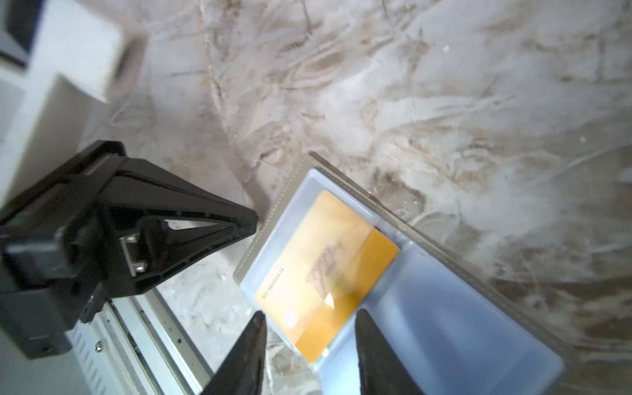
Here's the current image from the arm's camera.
Input: The distance from the gripper fingertips to the orange-yellow credit card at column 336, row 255 is what? No need to be exact.
Output: 4 cm
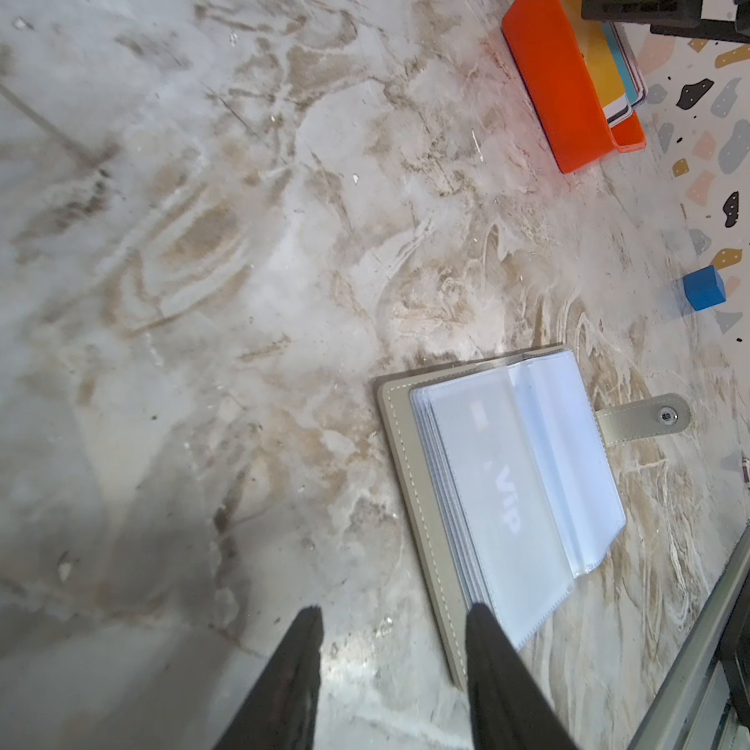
Input: The distance from the gripper fingertips to the small orange tray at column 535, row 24 is what?
(1) 37 cm (2) 17 cm (3) 80 cm (4) 8 cm
Output: (1)
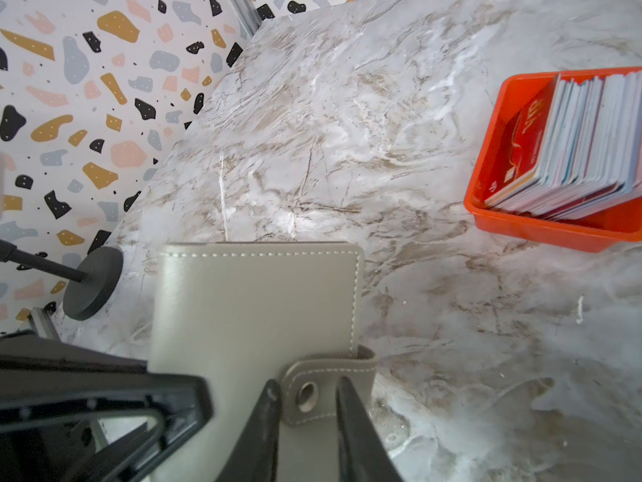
Input: The distance from the gripper fingertips to the orange tray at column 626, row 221 is what?
(1) 36 cm (2) 59 cm (3) 97 cm (4) 22 cm
Output: (4)
